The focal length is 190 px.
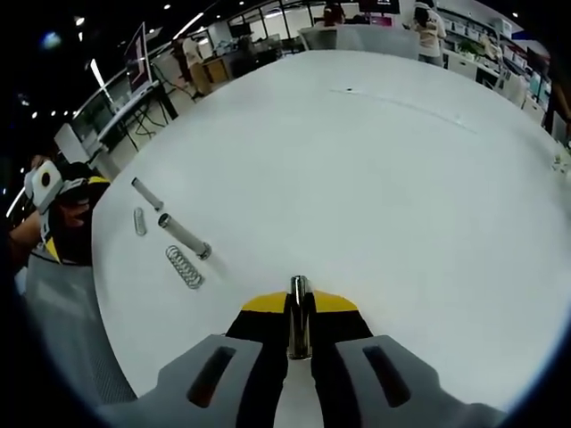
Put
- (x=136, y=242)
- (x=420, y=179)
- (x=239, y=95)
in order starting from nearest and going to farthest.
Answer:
(x=420, y=179) < (x=136, y=242) < (x=239, y=95)

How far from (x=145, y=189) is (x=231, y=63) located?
202.10 inches

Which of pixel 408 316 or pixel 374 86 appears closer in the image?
pixel 408 316

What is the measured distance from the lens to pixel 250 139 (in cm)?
25.6

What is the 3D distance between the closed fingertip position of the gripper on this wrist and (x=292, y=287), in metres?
0.01

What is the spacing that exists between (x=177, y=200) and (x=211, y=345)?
214 mm

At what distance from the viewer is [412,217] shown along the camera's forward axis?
0.14 meters

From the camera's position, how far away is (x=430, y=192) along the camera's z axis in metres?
0.15

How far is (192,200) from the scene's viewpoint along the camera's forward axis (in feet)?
0.68

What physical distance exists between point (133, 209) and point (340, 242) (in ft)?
1.06

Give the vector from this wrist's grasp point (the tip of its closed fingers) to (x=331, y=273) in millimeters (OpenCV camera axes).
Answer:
(23, -18, 2)

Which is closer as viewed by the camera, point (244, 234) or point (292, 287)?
point (292, 287)

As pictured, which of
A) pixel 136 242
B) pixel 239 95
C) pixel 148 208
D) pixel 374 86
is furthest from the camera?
pixel 239 95

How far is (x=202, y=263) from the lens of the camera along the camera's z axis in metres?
0.15

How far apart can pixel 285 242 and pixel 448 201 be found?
0.16 m

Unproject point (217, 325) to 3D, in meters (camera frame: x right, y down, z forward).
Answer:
(-0.059, 0.089, 0.118)

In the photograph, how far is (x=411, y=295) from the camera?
10.3 centimetres

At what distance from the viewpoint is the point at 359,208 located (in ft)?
0.50

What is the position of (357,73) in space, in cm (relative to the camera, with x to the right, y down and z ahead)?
(16.7, -36.1, 38.0)

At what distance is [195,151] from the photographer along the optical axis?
11.06 inches

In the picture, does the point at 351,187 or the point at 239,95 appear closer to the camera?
the point at 351,187

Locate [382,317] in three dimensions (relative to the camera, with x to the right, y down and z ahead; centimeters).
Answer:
(5.9, 7.1, 10.0)

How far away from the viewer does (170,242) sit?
0.18 metres

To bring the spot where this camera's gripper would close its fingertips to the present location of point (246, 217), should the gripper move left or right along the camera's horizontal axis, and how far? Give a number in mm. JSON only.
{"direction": "left", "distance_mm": 48}

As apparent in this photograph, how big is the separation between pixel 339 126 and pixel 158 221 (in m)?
0.23

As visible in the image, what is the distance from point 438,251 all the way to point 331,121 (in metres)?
0.21

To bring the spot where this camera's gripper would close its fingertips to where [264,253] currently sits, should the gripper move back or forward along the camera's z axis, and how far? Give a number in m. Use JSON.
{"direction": "forward", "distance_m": 0.022}
